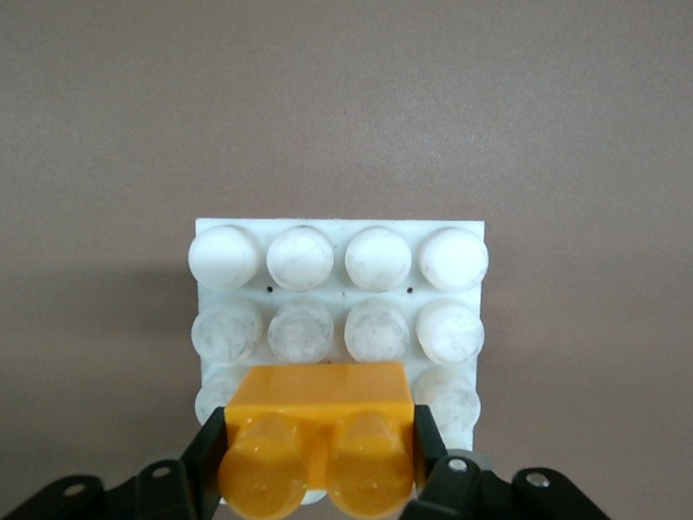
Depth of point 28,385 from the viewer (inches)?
Around 7.8 inches.

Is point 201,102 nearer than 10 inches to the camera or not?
Yes.

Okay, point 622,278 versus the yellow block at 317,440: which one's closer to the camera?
The yellow block at 317,440.

